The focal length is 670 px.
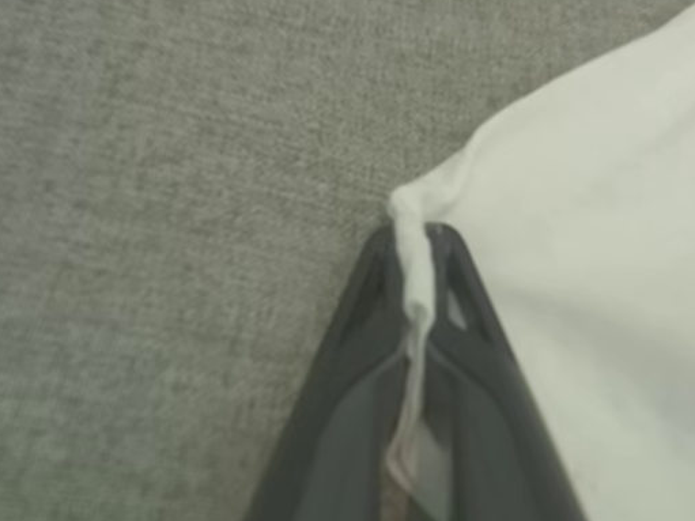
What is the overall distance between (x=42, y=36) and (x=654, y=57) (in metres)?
0.102

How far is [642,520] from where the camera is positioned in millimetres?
84

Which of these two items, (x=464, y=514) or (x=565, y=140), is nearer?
(x=464, y=514)

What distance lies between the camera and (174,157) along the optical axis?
95 millimetres

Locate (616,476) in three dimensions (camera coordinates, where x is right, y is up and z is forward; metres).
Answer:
(0.035, -0.028, 0.086)

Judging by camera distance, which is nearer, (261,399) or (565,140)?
(261,399)

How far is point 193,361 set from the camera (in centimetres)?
8.4

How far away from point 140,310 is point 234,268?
13 mm

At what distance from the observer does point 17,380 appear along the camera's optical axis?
0.081m

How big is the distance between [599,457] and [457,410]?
0.025 m

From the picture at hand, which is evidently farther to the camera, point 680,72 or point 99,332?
point 680,72

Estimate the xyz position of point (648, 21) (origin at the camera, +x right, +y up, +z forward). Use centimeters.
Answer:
(5.7, 4.5, 11.8)

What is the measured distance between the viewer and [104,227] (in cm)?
9.0

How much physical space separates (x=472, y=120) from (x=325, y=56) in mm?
26

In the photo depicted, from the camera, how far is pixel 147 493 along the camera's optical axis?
78 millimetres

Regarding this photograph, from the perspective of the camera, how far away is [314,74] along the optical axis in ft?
0.338

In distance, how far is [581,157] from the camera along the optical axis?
104 millimetres

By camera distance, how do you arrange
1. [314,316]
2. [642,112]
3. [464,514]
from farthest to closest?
[642,112] > [314,316] > [464,514]

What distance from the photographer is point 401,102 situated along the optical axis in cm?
10.3

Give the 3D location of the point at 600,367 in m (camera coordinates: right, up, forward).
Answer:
(0.035, -0.015, 0.091)

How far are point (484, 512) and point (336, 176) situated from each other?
1.98 inches

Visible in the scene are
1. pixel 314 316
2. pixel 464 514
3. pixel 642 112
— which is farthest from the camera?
pixel 642 112
